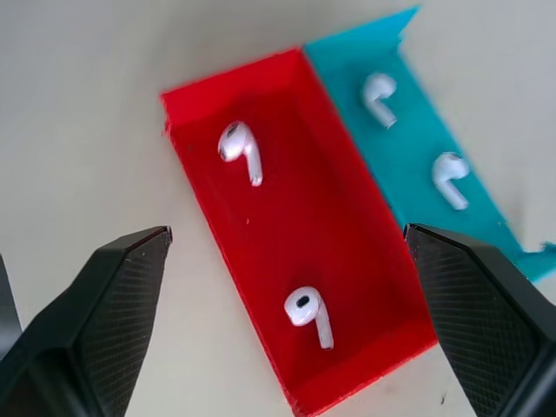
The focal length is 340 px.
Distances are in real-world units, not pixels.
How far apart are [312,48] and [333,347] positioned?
0.17m

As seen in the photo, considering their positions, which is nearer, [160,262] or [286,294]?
[160,262]

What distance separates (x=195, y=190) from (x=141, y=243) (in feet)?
0.38

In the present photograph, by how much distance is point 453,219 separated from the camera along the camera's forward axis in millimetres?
215

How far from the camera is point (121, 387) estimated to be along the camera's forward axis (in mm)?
69

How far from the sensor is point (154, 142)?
20.1cm

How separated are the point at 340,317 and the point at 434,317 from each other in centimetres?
10.3

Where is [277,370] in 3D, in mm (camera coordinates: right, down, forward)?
(3, 82, 172)

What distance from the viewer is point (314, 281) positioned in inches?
7.45

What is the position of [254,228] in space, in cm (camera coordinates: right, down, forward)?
(-1.0, 1.1, 19.5)

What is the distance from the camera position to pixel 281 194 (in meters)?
0.20

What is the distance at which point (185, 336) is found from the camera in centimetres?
17.2

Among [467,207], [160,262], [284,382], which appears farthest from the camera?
[467,207]

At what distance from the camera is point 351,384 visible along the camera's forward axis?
156 millimetres

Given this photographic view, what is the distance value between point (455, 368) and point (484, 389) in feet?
0.03

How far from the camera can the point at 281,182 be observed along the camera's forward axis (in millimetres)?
205

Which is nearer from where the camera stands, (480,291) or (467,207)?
(480,291)
